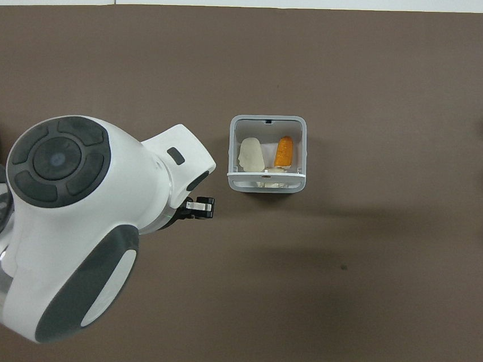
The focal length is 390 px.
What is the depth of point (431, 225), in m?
0.86
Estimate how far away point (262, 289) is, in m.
0.85
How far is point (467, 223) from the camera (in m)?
0.86
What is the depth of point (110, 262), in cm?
30.8
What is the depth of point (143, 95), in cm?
89.4
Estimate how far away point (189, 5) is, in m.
0.93
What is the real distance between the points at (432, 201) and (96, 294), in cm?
75.2
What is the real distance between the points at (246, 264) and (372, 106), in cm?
45.7
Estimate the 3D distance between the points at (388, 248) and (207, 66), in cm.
58.4
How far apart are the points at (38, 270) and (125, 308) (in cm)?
61.8
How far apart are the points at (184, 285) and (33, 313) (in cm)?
58.5
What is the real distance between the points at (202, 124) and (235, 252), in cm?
29.8
